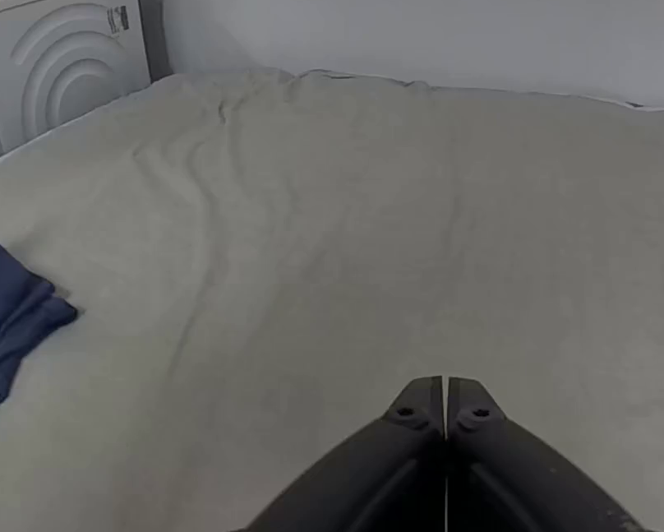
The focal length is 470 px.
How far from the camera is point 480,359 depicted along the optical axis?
33.8cm

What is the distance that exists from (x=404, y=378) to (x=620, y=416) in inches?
6.11

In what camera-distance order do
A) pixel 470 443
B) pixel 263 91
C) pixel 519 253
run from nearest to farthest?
1. pixel 470 443
2. pixel 519 253
3. pixel 263 91

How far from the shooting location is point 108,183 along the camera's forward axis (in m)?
0.671

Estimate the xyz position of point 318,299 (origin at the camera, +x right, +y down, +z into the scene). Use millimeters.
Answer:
(-12, 30, 416)

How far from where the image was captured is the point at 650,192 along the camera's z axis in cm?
48.3

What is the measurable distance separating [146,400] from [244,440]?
0.092 m

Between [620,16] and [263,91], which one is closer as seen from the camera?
[620,16]

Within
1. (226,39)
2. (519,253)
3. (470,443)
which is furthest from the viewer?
(226,39)

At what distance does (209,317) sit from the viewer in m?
0.415

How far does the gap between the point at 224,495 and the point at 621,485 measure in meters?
0.244

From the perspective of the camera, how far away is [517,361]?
0.328 meters

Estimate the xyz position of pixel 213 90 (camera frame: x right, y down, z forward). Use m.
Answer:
(-0.296, -0.396, 1.044)

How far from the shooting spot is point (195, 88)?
1.077m

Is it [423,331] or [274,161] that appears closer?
[423,331]

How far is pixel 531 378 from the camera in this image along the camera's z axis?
1.030 ft

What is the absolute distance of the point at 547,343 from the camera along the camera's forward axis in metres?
0.336

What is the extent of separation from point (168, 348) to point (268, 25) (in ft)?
3.603

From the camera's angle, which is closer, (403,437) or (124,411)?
(403,437)

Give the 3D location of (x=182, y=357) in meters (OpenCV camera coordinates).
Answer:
(-0.125, 0.077, 0.381)

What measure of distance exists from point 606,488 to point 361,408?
0.170 meters

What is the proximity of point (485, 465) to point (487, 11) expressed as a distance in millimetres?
1060

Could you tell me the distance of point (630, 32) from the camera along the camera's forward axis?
75.3 cm
